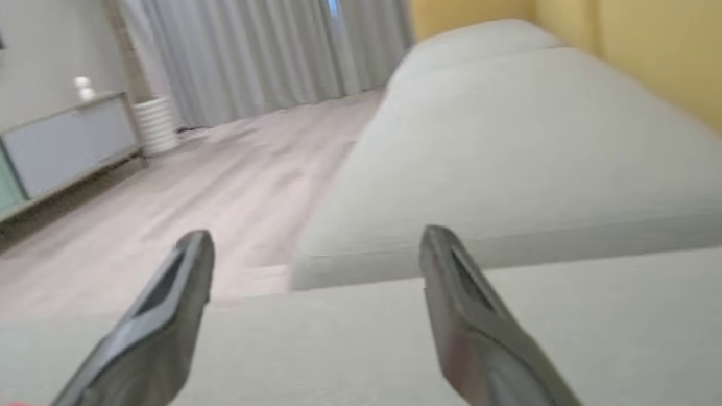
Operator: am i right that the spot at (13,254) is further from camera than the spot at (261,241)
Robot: yes
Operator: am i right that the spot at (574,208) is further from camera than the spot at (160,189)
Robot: no
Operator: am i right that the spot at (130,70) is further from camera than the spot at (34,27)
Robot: yes
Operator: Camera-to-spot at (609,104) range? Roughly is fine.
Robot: roughly 0.8 m
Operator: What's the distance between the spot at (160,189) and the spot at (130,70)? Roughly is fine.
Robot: roughly 1.2 m
